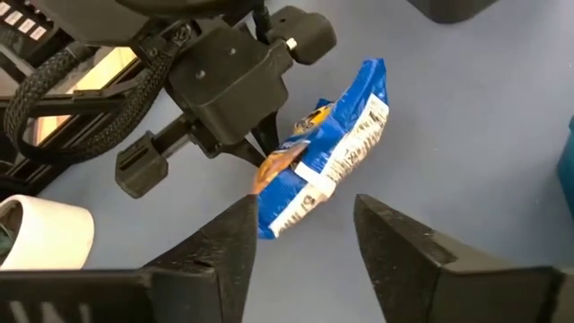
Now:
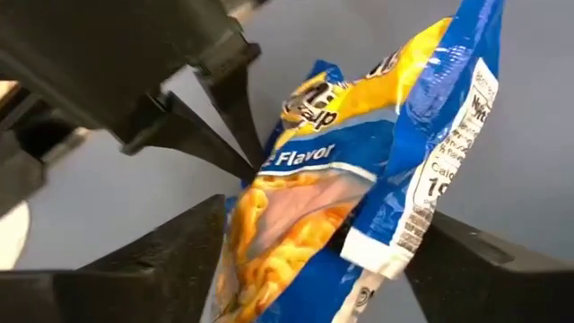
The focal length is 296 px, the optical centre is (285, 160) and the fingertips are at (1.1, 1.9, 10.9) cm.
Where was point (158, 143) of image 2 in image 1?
[226, 151]
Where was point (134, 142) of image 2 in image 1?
[216, 151]
